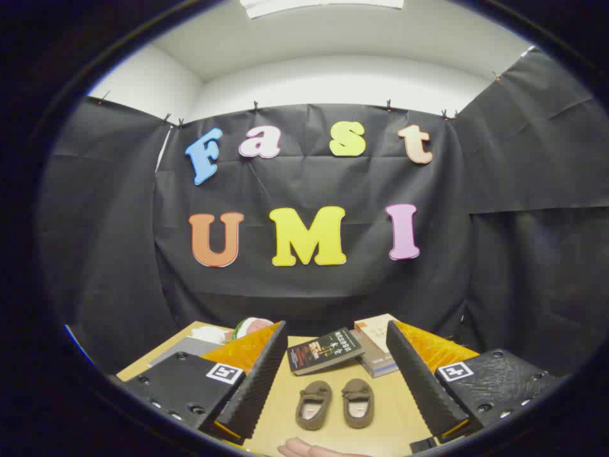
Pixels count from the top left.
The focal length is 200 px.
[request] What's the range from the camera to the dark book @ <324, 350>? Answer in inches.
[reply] Approximately 23.3 inches.
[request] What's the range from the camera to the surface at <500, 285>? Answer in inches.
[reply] Approximately 23.2 inches.
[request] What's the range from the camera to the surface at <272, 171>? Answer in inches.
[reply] Approximately 41.4 inches.
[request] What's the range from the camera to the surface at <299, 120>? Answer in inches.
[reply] Approximately 42.3 inches.
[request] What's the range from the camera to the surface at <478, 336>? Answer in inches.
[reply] Approximately 25.2 inches.
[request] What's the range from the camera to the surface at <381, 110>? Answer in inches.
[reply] Approximately 40.6 inches.
